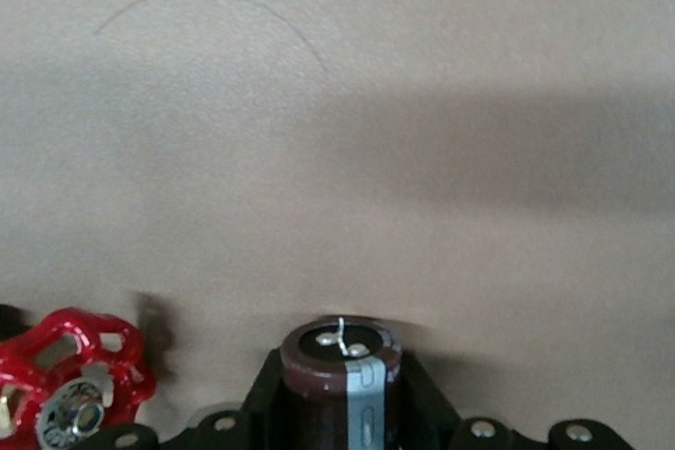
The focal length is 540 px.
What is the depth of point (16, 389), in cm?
12.4
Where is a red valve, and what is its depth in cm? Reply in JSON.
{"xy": [49, 394], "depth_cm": 12.6}
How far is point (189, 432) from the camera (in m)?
0.123
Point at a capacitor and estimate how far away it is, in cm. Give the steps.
Location: (343, 415)
Opposite edges: (287, 420), (397, 420)
Size in the image = 397 − 287 = 110 px
Real size ≈ 2.8 cm
Depth = focal length × real size ÷ size in the image = 540 × 2.8 ÷ 110 = 13.7 cm
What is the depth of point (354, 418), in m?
0.129
